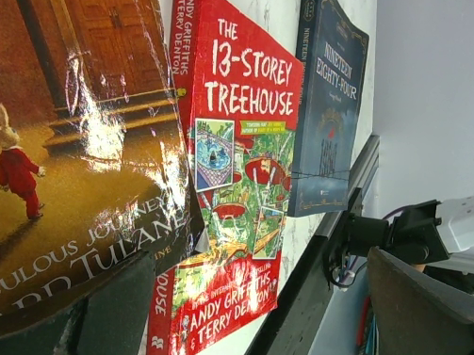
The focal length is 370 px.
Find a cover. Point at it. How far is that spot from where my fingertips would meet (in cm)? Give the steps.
Where the fingertips would meet: pixel (259, 257), depth ≈ 14.9 cm
Cover: pixel (237, 80), depth ≈ 21.4 cm
Ahead = object depth − fingertip depth = 21.4 − 14.9 = 6.5 cm
Right of the fingertips ≈ -1.3 cm
Down from the fingertips ≈ -9.5 cm
Distance = √(ahead² + right² + down²) = √(6.5² + (-1.3)² + (-9.5)²) = 11.6 cm
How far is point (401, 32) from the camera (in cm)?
67.6
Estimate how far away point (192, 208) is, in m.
0.16
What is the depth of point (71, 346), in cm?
8.6
